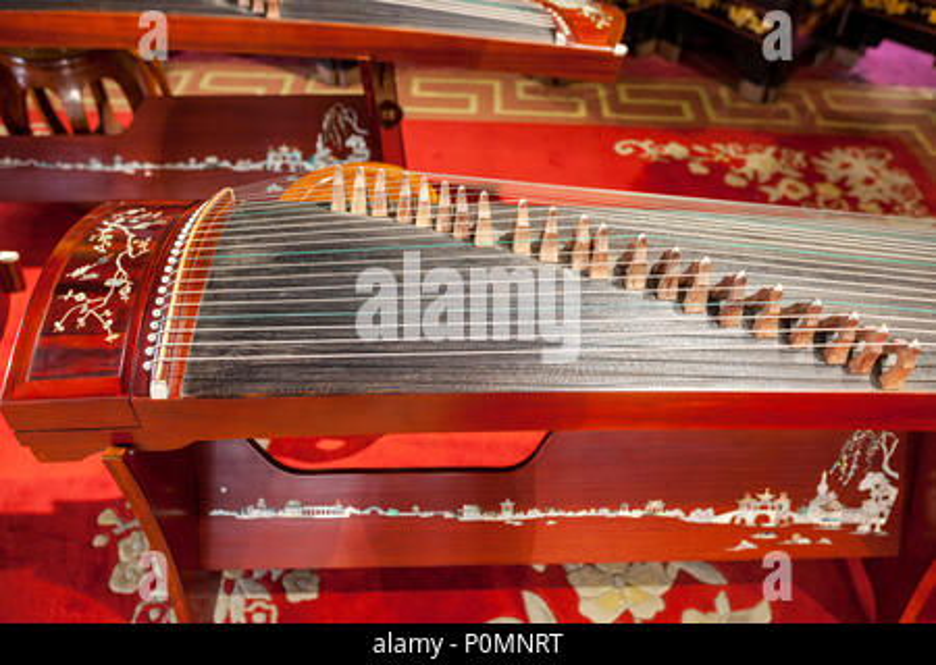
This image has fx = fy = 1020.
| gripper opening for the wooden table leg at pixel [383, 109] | 45 mm |
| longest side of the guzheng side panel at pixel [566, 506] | 786 mm |
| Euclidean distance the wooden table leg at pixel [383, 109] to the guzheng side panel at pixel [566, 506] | 696 mm |
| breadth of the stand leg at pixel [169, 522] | 59 mm |
